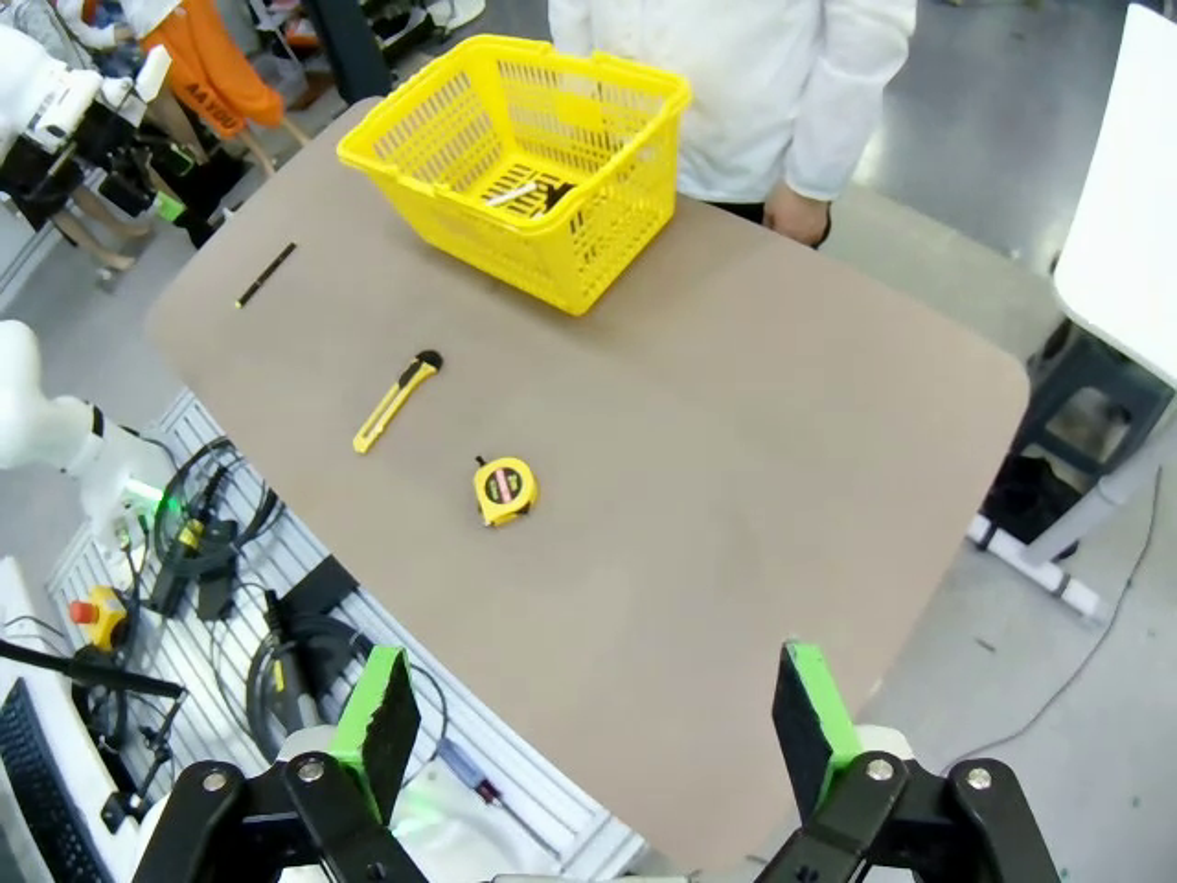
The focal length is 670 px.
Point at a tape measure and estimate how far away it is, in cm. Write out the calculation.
Location: (504, 482)
Opposite edges: (505, 458), (505, 523)
Apparent size = 523 − 458 = 65 px
Actual size ≈ 6.4 cm
Depth = focal length × actual size / apparent size = 670 × 6.4 / 65 = 66.0 cm
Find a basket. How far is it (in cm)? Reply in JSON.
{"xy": [525, 157], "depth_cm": 86.6}
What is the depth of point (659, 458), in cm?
64.6
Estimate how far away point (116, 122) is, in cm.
48.9
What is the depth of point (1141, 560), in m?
1.287
